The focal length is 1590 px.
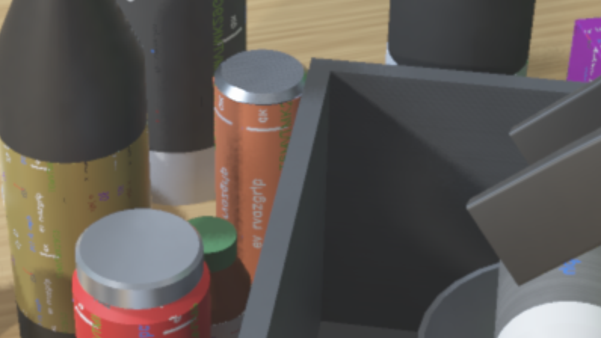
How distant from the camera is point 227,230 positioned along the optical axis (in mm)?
804

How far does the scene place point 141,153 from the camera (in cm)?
79.2

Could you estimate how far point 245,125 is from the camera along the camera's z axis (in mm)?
857

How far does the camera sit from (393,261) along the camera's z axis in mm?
866

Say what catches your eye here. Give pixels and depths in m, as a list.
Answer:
- bottle (62, 101): 0.745 m

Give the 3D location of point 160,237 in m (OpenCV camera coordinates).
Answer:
(-0.064, 0.031, 0.725)

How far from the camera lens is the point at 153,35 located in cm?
91.6

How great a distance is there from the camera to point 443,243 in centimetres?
85.4

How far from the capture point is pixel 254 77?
86.1 centimetres

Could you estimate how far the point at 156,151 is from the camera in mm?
965
